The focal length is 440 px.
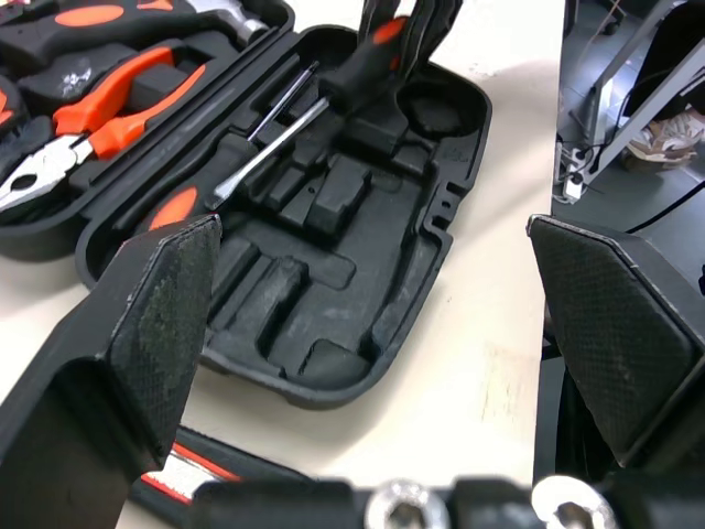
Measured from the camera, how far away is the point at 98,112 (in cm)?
23.3

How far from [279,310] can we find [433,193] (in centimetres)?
10.6

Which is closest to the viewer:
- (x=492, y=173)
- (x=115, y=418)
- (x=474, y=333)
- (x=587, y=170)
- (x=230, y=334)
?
(x=115, y=418)

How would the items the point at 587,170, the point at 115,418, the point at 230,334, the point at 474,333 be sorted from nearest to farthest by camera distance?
1. the point at 115,418
2. the point at 230,334
3. the point at 474,333
4. the point at 587,170

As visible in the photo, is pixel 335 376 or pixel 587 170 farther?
pixel 587 170

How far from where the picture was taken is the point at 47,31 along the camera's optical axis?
25.0 centimetres

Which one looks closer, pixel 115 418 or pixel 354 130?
pixel 115 418

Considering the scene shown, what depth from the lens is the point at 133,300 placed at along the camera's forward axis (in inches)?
2.40

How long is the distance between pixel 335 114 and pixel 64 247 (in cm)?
16.2

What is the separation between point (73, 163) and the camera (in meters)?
0.210

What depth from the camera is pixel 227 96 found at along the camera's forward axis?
0.819 feet

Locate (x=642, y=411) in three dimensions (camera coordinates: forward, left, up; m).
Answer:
(0.064, -0.043, -0.022)

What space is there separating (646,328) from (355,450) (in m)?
0.144

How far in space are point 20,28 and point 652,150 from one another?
5.145 ft

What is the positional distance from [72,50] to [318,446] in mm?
266

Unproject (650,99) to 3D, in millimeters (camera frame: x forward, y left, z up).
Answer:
(1254, -868, 479)

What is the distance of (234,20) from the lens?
0.985 ft

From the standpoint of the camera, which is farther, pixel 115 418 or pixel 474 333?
pixel 474 333

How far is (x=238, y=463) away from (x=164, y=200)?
126mm

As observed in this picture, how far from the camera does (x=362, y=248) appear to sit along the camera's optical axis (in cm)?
23.2

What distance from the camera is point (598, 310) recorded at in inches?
2.91

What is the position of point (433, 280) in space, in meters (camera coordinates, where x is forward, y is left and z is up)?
(0.200, -0.036, -0.008)

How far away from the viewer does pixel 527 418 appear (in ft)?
0.674
